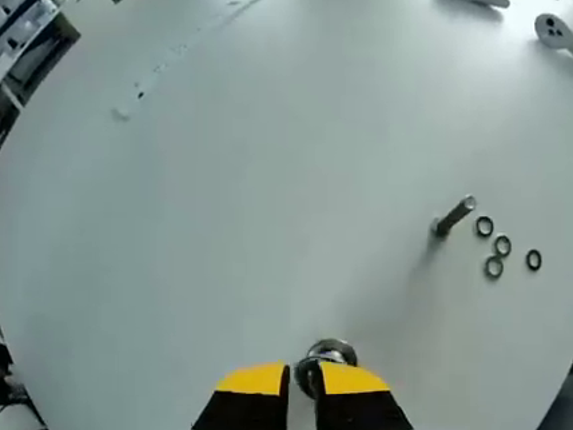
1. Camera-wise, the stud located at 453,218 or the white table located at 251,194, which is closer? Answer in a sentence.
The stud is the nearer one.
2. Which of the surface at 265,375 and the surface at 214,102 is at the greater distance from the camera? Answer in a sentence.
The farther one is the surface at 214,102.
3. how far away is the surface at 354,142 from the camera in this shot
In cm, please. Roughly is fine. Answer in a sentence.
The camera is 23 centimetres from the surface at 354,142.
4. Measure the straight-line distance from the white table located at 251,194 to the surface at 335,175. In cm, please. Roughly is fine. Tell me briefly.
~7 centimetres
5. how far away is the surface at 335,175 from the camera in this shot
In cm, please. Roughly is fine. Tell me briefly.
Close to 23 centimetres.
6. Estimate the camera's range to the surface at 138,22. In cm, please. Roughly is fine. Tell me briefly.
44 centimetres or so.
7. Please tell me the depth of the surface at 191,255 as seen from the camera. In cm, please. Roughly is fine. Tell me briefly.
23 centimetres or so.
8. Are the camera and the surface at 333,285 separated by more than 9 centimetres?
yes
